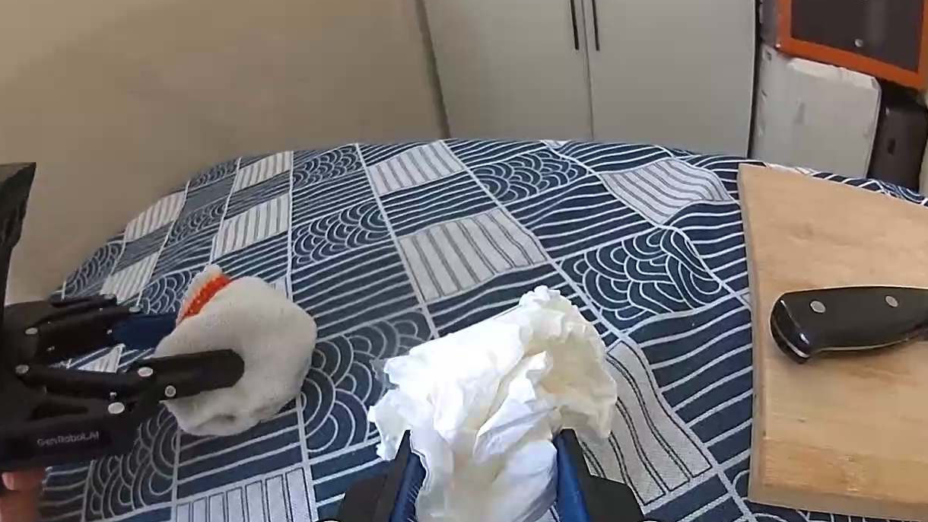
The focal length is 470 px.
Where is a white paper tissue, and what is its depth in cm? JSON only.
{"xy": [481, 396], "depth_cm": 11.0}
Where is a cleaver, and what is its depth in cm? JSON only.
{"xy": [866, 313], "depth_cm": 14.4}
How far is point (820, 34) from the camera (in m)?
0.689
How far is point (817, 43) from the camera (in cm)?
70.9
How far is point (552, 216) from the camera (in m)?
0.290
